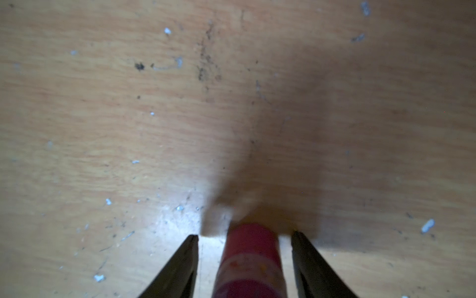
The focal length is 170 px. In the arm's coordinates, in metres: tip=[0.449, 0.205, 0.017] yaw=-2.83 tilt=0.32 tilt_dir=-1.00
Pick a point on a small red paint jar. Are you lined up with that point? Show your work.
Small red paint jar: pixel (251, 258)
Where the gripper would land: (242, 242)
Error right in the picture: about 0.006 m
Error up in the picture: about 0.009 m, after correcting for the viewing angle (in raw pixels, the point is below the landing spot)
Picture right, in the arm's axes = (cos(yaw), sin(yaw)) = (cos(-2.83), sin(-2.83)) = (-0.952, -0.307)
Picture up, in the arm's axes = (-sin(yaw), cos(yaw)) = (0.307, -0.952)
Move = error right * picture right + error up * picture up = 0.006 * (-0.952, -0.307) + 0.009 * (0.307, -0.952) = (-0.003, -0.010) m
Goal = tip + move = (0.449, 0.205) + (-0.003, -0.010) = (0.446, 0.195) m
Length of the move = sqrt((-0.003)^2 + (-0.010)^2) = 0.010 m
Lined up (within 0.02 m)? 0.010 < 0.02, so yes
